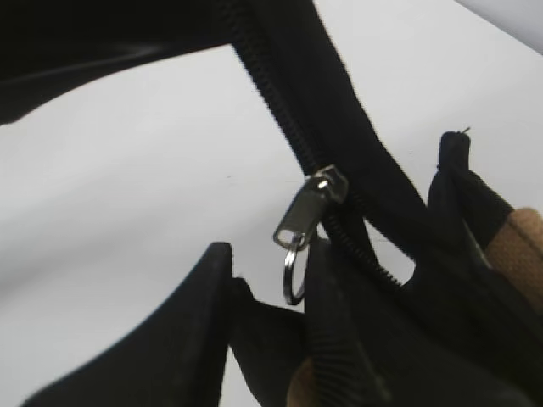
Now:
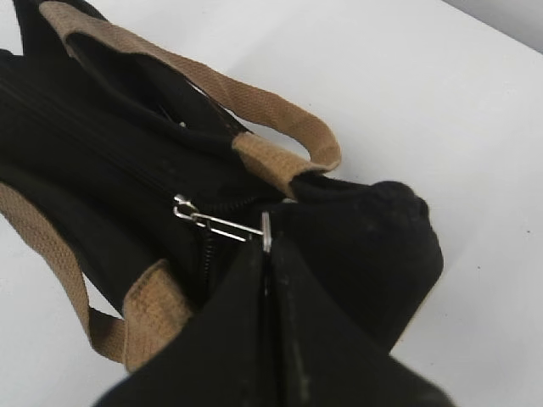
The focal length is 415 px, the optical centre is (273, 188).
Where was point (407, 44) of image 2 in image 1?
out of view
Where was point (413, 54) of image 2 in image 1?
out of view
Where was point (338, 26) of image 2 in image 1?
out of view
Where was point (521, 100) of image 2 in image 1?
out of view
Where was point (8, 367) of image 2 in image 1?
out of view
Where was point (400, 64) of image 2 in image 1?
out of view
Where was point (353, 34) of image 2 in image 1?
out of view
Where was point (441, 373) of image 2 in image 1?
out of view
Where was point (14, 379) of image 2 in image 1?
out of view
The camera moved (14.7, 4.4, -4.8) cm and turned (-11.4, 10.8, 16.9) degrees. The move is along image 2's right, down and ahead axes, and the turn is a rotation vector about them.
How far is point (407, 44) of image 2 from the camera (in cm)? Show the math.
In image 1: out of view, so can't triangulate
Depth ≈ 33.4 cm
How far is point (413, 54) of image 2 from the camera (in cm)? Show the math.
In image 1: out of view, so can't triangulate
Depth ≈ 33.0 cm
